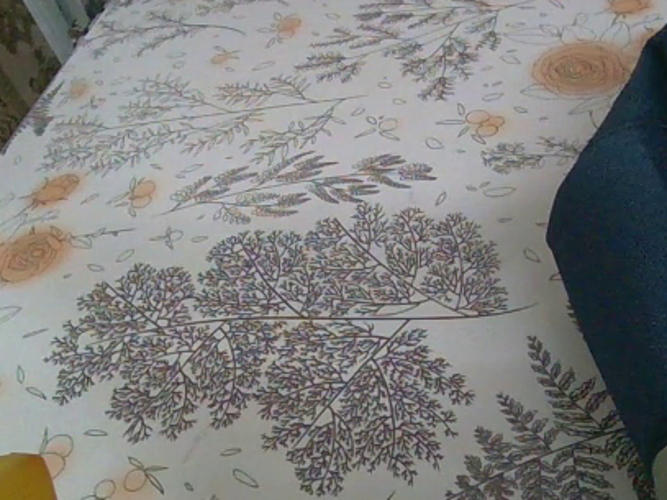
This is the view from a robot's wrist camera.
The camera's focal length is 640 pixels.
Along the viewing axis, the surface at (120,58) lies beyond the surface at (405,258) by 5.7 in.
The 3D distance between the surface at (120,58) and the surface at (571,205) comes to 11.2 in.
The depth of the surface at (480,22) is 12.1 in.
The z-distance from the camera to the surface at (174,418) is 7.7 in.
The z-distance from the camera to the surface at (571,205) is 6.4 in.
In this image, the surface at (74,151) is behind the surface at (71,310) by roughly 2.8 in.
